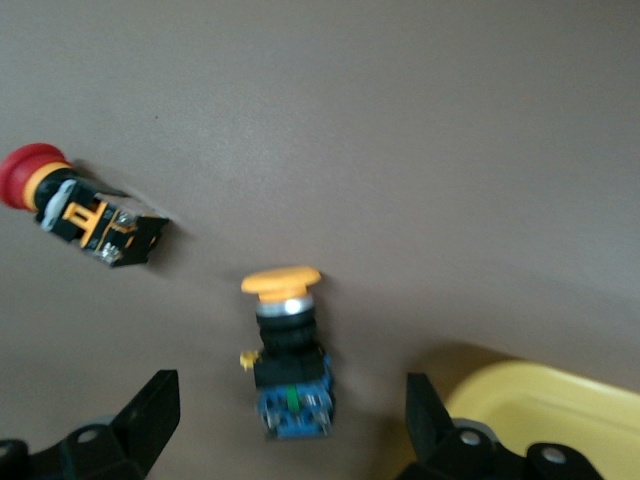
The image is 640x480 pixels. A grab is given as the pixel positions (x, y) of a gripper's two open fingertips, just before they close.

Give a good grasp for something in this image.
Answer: [[233, 340], [337, 327]]

